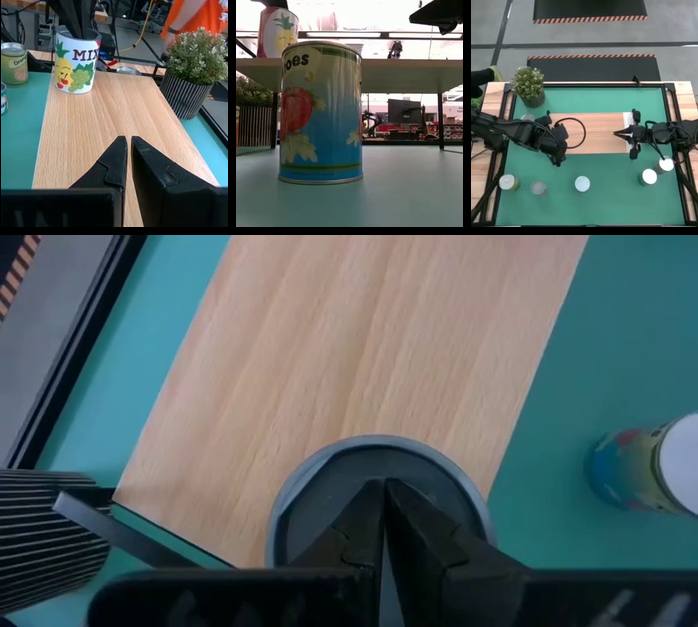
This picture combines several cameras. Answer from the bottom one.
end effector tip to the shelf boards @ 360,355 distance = 98 millimeters
